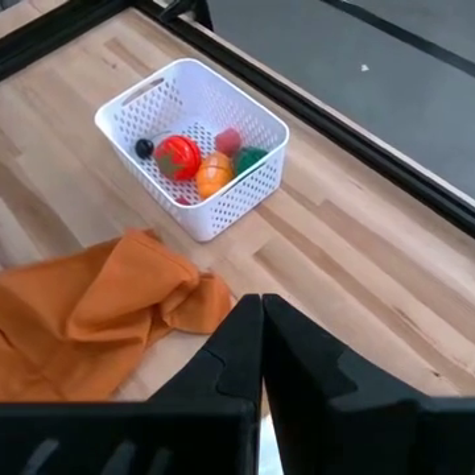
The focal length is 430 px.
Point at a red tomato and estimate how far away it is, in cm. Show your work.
Pixel: (177, 152)
Edge pixels: (158, 163), (200, 152)
Apparent span = sqrt((200 - 158)^2 + (163 - 152)^2) = 43 px
Actual span: about 5.1 cm
Depth = focal length * actual span / apparent span = 430 * 5.1 / 43 = 51.0 cm
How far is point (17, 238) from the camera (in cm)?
51.8
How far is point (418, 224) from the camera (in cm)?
46.8
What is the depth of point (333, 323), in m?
0.424
